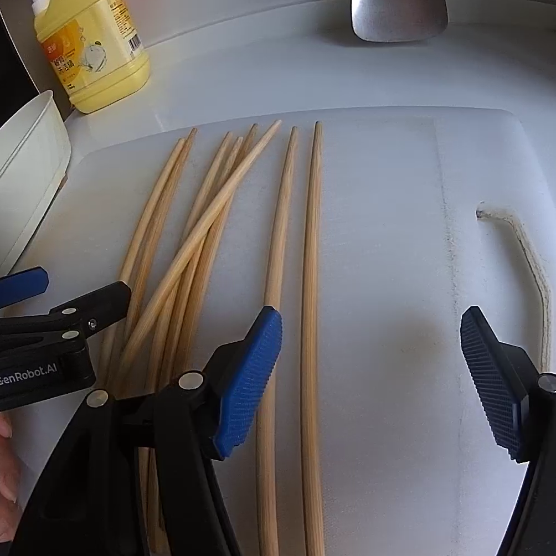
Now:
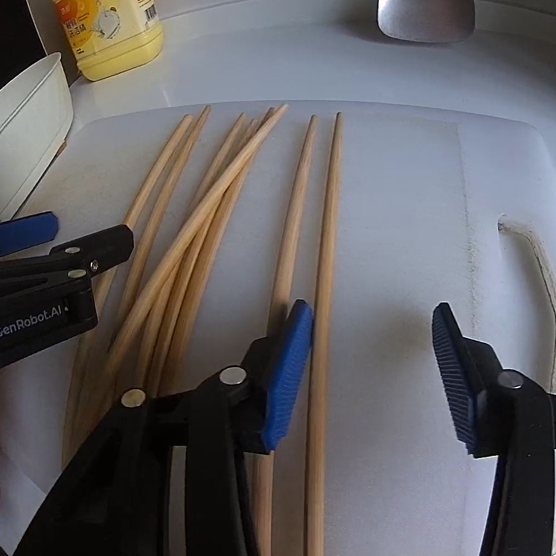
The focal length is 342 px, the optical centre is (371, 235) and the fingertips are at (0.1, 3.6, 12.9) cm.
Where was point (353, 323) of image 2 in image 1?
[341, 322]
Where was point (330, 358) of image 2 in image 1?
[319, 360]
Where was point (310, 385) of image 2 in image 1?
[301, 389]
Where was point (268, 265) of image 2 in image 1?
[260, 272]
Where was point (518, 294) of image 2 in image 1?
[502, 279]
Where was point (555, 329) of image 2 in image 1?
[541, 309]
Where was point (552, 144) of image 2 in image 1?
[532, 128]
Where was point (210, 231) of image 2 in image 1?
[206, 245]
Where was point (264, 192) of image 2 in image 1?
[254, 204]
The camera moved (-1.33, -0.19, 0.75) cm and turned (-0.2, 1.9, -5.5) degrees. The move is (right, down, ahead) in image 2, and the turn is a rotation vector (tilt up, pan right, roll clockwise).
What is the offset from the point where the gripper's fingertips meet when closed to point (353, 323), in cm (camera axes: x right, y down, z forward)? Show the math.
Match in image 1: (341, 322)
Lens distortion: small
Without the rotation = (341, 322) rotated by (0.2, -1.9, 5.5) degrees = (321, 317)
Parallax in x = 321 - 353 = -32 px
Pixels from centre = 321 - 371 = -50 px
Depth = (focal length * move right - pixels from centre * move ahead) / parallax = (342 * (-1.33) - (-50) * 0.75) / (-32) = (-454.86 - (-37.5)) / (-32) = -417.36 / (-32) = 13.0 cm
Right of the camera = (x - centre x) * depth / focal length = (353 - 371) * 13.0 / 342 = -0.7 cm
Down from the camera = (y - centre y) * depth / focal length = (323 - 235) * 13.0 / 342 = 3.3 cm
From the fingertips = (right, down, depth) - fingertips = (-0.7, 3.3, 13.0) - (0.1, 3.6, 12.9) = (-0.8, -0.3, 0.1) cm
If I closed now, would that point be between the fingertips? yes
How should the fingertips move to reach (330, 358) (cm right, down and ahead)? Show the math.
Match in image 1: (319, 360)
Lens distortion: small
Without the rotation = (319, 360) rotated by (0.2, -1.9, 5.5) degrees = (296, 353)
Parallax in x = 296 - 330 = -34 px
Pixels from centre = 296 - 371 = -75 px
Depth = (focal length * move right - pixels from centre * move ahead) / parallax = (342 * (-1.33) - (-75) * 0.75) / (-34) = (-454.86 - (-56.25)) / (-34) = -398.61 / (-34) = 11.7 cm
Right of the camera ≈ -1.5 cm
Down from the camera ≈ 4.4 cm
From the fingertips = (right, down, depth) - fingertips = (-1.5, 4.4, 11.7) - (0.1, 3.6, 12.9) = (-1.6, 0.8, -1.2) cm
If I closed now, would that point be between the fingertips? yes
